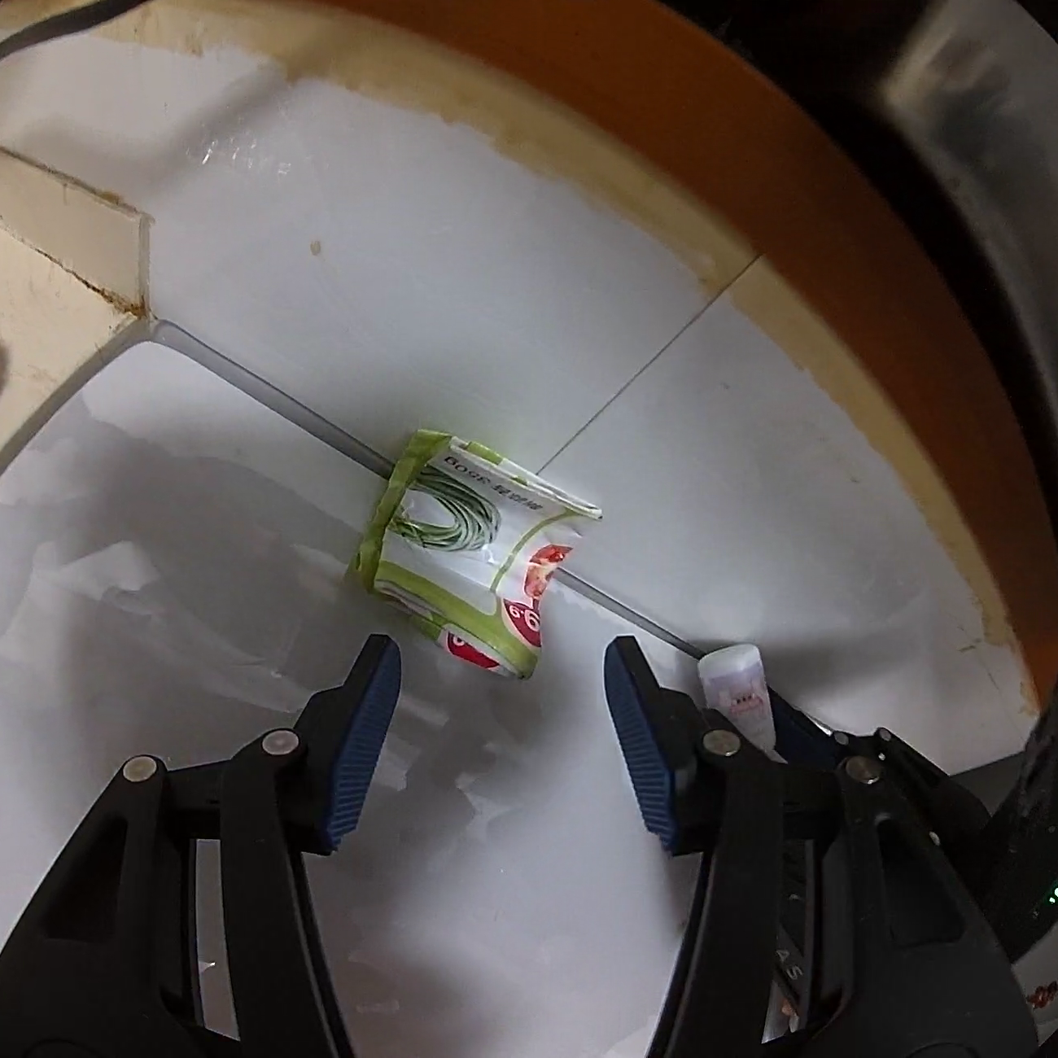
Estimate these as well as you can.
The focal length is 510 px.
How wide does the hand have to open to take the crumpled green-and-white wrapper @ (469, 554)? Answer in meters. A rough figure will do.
Roughly 0.05 meters.

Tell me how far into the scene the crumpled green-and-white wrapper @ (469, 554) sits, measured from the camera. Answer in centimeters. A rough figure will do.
Roughly 14 centimeters.

